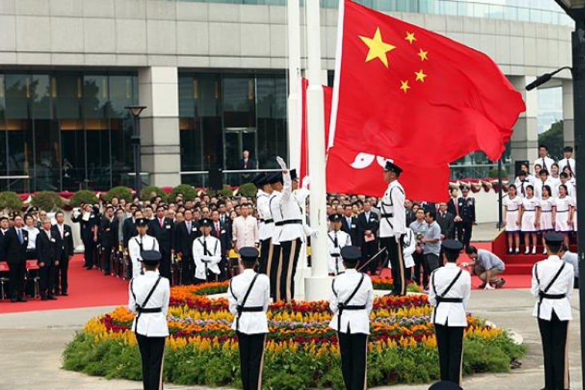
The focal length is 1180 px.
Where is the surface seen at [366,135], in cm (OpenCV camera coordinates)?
(104, -83, 1650)

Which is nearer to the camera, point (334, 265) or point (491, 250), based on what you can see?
point (334, 265)

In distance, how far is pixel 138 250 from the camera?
2342 centimetres

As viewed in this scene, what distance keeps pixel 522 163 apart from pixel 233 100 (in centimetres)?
1505

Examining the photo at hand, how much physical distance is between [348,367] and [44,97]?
3232cm

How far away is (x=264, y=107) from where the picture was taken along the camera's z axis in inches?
1832

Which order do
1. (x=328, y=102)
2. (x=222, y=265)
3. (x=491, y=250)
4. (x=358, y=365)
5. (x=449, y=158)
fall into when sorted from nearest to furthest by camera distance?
1. (x=358, y=365)
2. (x=449, y=158)
3. (x=328, y=102)
4. (x=222, y=265)
5. (x=491, y=250)

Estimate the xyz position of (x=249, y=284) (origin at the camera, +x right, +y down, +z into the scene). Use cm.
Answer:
(-47, 97, 1279)

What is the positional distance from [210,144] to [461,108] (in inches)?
1163

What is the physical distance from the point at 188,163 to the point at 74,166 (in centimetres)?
425

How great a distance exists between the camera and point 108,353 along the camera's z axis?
51.1ft

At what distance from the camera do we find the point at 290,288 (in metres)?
17.3

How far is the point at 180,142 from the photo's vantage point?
45094mm

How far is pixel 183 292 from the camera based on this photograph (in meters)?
19.9

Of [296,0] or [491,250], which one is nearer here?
[296,0]

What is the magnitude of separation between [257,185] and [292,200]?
864 millimetres

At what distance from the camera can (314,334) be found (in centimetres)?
1473

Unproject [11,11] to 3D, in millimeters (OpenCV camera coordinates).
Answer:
(-9613, -6262, 40250)

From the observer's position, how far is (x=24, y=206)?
35781 millimetres

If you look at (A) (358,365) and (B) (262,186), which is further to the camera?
(B) (262,186)

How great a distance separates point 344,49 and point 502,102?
2.33 metres

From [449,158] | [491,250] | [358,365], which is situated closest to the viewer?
[358,365]

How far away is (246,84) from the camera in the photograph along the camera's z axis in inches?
1822
